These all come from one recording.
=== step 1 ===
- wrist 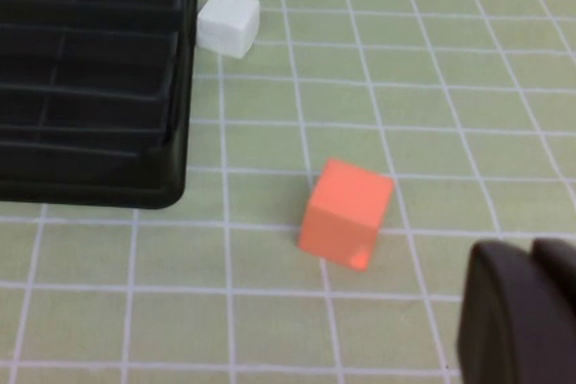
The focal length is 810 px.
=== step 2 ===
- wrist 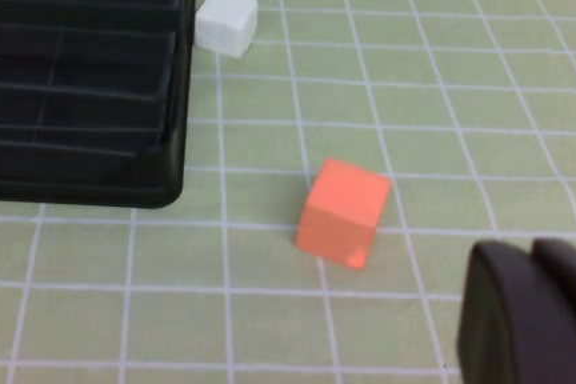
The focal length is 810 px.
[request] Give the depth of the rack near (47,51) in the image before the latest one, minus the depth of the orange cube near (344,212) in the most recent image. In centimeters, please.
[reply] 13.7 cm
